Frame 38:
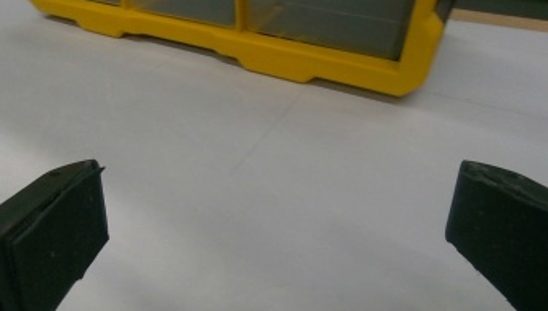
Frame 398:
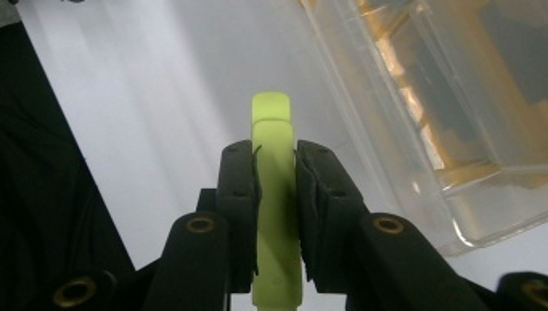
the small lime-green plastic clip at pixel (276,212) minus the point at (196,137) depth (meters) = -0.320
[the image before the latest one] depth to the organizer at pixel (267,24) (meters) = 0.258
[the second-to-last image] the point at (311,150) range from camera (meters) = 0.206
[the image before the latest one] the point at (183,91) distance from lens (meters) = 0.255
